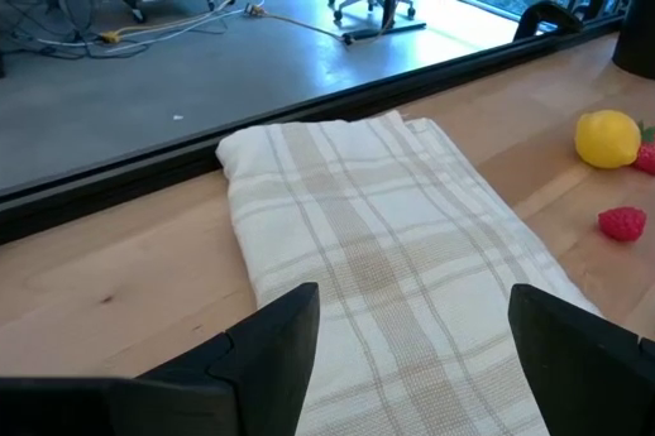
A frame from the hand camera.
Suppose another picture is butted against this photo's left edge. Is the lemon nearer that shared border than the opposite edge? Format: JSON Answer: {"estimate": "no"}
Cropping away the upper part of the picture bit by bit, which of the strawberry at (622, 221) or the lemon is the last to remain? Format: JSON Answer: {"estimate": "the strawberry"}
